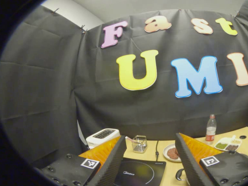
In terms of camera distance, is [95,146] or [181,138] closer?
[181,138]

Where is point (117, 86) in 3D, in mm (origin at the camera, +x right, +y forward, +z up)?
(-53, 826, 58)

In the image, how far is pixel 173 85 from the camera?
2.115 feet

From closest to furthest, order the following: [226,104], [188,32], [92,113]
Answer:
[226,104] → [188,32] → [92,113]

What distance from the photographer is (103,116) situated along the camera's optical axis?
34.71 inches

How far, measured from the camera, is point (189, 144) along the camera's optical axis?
9.1cm

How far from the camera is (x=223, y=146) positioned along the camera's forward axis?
0.292 metres

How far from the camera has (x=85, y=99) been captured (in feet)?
3.161

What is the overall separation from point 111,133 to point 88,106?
464 mm

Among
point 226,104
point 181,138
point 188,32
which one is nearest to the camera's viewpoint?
point 181,138

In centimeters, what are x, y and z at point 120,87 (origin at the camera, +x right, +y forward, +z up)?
(-2.9, 81.4, 4.9)

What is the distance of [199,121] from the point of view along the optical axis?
1.787 feet

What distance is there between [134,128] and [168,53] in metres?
0.705

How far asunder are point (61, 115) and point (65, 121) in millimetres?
70

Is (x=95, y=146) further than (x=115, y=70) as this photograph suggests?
No

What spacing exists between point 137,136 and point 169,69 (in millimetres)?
574

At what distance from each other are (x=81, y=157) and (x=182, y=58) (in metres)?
0.797

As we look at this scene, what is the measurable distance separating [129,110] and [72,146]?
2.260 ft

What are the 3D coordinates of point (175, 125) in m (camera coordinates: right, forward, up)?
(0.351, 0.626, -0.264)

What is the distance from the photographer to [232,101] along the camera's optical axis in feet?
1.388

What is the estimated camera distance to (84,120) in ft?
3.113

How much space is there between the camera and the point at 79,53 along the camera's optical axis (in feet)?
3.448
